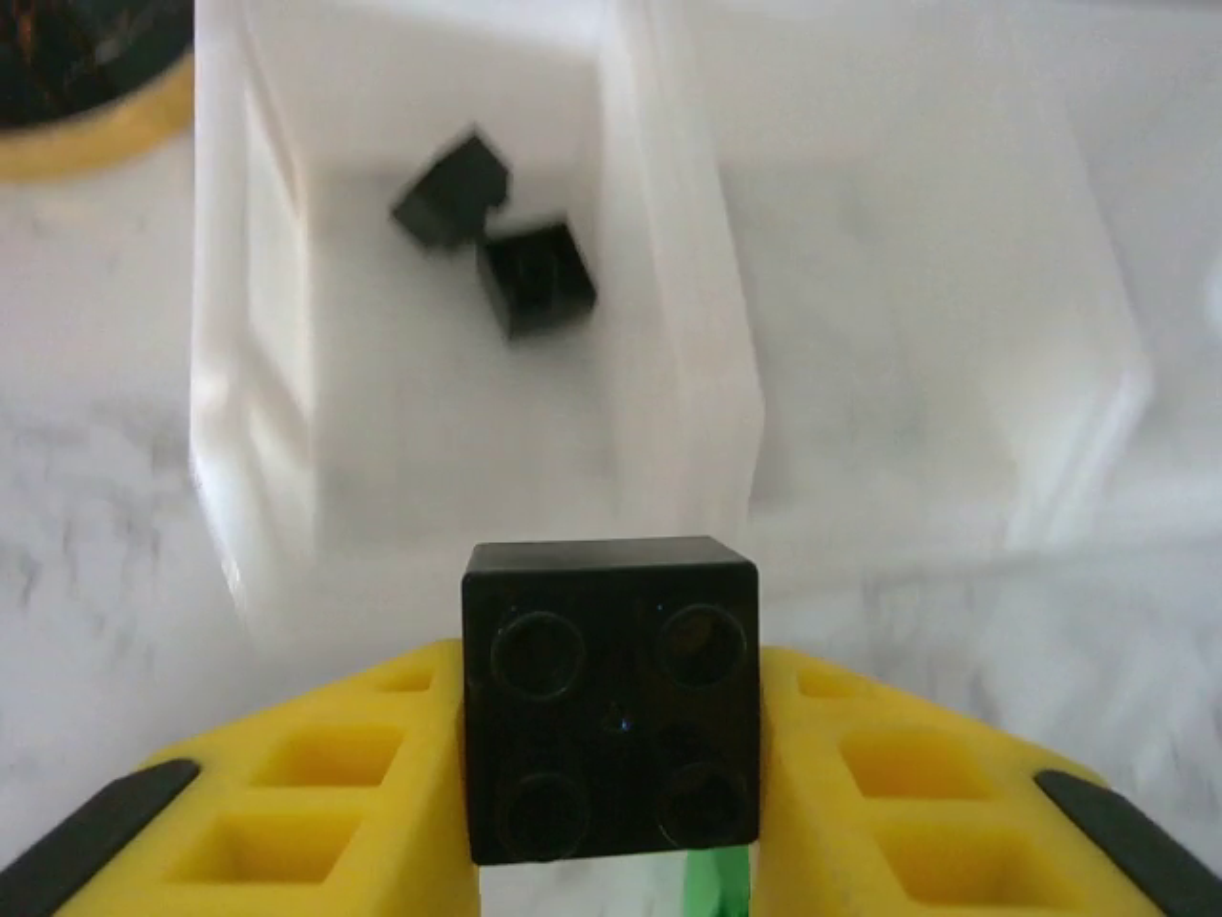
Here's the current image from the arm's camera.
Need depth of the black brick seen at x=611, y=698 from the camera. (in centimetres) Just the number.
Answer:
8.1
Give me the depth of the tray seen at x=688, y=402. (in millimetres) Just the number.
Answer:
184
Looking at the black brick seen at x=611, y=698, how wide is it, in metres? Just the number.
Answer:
0.031
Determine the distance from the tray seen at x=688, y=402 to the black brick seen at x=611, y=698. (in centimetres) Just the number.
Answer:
11.3
